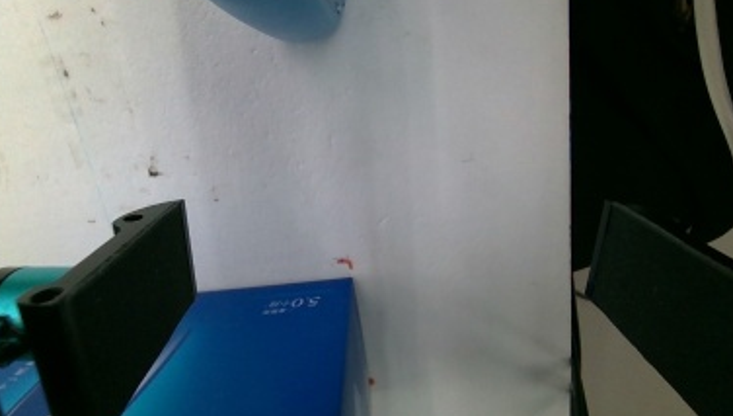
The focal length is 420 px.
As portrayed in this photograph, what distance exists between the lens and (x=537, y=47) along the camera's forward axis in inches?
9.43

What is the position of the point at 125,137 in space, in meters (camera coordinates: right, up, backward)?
(-0.149, 0.043, -0.255)

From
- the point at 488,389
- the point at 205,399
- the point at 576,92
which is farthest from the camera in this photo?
the point at 576,92

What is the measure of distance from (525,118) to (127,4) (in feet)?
0.78

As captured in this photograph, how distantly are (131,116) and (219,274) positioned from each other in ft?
0.37

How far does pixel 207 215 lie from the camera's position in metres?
0.27

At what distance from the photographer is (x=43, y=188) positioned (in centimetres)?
26.6

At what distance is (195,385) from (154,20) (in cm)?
19.8

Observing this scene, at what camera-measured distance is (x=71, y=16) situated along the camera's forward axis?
0.23 metres

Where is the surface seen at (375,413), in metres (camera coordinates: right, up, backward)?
(0.006, -0.153, -0.315)

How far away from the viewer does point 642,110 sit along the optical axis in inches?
13.00

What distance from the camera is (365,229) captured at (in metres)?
0.27

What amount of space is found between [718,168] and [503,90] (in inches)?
8.74

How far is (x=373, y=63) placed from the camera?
0.795ft

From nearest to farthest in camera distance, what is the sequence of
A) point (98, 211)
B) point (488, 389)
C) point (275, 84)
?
point (275, 84)
point (98, 211)
point (488, 389)

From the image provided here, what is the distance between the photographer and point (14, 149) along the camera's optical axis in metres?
0.26

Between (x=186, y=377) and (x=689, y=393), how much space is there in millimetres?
198

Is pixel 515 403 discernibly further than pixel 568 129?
Yes

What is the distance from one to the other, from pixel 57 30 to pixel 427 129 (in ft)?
0.73

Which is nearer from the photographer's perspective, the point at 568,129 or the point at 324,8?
the point at 324,8

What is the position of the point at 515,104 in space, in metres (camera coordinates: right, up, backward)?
(0.087, 0.060, -0.249)

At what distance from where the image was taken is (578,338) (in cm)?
30.8

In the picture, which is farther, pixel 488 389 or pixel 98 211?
pixel 488 389
